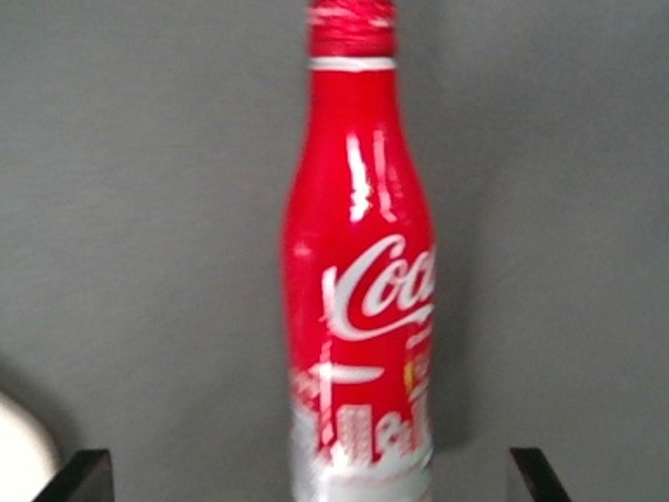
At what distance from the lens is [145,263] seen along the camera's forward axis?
0.26 m

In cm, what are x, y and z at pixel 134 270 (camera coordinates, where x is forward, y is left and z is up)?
(25.8, 7.7, -0.7)

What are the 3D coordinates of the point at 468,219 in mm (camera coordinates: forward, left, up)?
(245, -49, 12)

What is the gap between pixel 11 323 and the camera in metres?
0.27

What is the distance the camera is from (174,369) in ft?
0.88

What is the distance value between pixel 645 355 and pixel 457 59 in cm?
13.5

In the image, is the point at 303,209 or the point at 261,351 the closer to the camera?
the point at 303,209

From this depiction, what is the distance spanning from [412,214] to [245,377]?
114 mm

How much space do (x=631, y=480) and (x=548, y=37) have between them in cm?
17.9

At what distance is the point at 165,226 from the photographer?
0.25m

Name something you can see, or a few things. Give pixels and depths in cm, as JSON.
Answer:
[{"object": "coke bottle", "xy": [362, 284], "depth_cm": 18.7}]

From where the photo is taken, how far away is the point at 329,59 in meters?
0.18

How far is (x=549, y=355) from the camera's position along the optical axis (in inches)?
10.20

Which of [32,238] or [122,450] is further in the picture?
[122,450]

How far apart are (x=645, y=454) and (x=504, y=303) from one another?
0.09 meters

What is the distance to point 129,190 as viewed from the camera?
249mm

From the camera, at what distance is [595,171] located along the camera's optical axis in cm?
23.7

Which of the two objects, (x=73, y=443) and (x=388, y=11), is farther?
(x=73, y=443)
